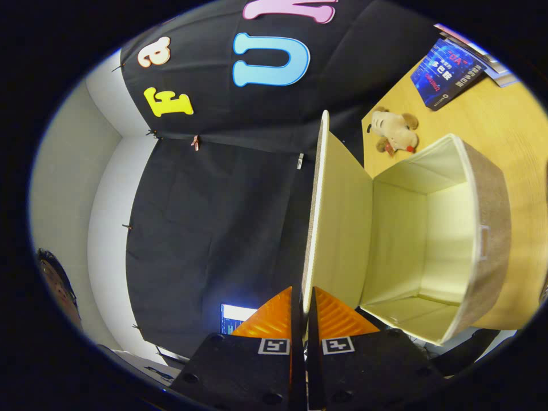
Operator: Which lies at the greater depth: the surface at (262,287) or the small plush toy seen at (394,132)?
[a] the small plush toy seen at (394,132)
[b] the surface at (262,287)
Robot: b
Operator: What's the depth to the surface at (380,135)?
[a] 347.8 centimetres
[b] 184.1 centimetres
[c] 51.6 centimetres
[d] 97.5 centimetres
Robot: c
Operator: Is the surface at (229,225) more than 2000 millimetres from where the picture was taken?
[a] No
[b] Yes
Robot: a
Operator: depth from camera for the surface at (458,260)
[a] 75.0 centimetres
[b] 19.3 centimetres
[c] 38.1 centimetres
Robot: b
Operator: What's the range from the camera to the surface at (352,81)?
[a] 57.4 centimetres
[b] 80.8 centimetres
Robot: a
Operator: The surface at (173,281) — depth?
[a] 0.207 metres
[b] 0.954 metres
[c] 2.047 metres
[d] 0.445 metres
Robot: b
